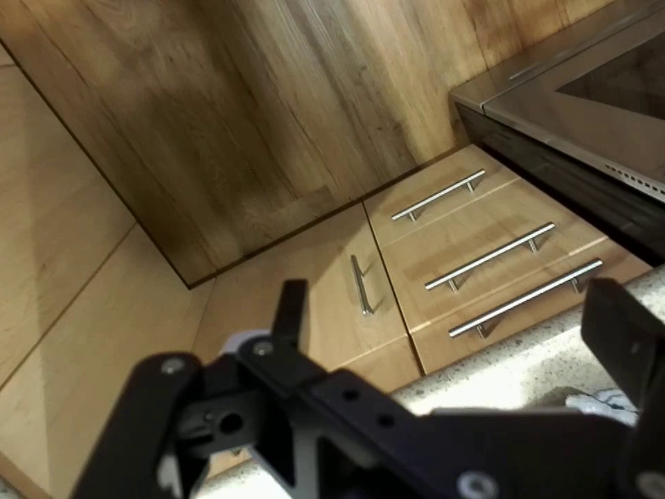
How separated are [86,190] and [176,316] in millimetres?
348

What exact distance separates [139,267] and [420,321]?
730 millimetres

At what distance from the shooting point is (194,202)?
50.64 inches

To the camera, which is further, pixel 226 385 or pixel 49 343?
pixel 49 343

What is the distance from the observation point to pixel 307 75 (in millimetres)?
1174

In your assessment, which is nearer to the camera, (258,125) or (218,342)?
(218,342)

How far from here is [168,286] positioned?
1.272 m

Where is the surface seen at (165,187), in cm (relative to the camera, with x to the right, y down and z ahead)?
(-40.8, -15.2, 126.2)

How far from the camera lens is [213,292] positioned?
1.309 metres

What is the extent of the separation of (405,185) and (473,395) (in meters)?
0.727

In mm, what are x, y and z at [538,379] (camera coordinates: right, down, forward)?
(226, 142, 547)

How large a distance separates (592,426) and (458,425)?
25mm

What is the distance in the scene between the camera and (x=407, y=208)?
1.035 meters

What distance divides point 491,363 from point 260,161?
0.852 metres

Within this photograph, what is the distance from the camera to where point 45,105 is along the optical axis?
115.3 centimetres

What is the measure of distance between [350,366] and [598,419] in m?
0.668

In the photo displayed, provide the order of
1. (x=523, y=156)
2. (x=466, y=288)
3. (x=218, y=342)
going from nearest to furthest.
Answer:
1. (x=466, y=288)
2. (x=523, y=156)
3. (x=218, y=342)

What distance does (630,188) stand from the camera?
56.2 centimetres

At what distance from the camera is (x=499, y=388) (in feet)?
1.809

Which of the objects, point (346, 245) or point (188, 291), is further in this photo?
point (188, 291)

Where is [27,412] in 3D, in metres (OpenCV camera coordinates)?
(-0.421, 0.225, 0.722)

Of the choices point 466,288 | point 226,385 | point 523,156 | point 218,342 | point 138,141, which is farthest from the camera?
point 138,141

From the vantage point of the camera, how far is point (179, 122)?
120.1cm
